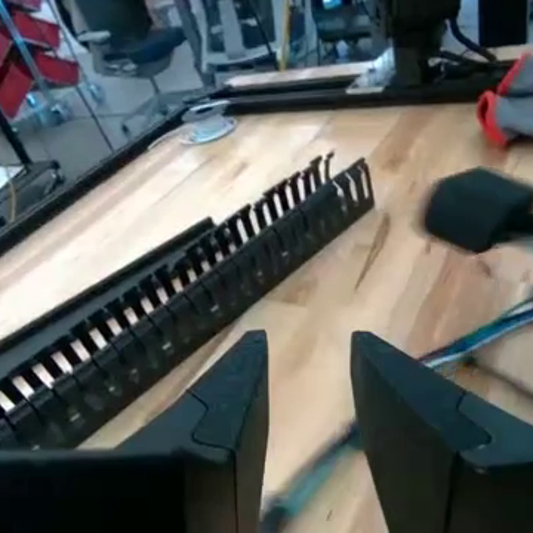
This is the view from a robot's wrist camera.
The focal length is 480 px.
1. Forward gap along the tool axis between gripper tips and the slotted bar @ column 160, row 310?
19.3 cm
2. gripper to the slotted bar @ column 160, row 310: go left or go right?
Left
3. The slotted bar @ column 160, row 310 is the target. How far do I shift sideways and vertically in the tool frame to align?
8.2 cm to the left / 7.7 cm down
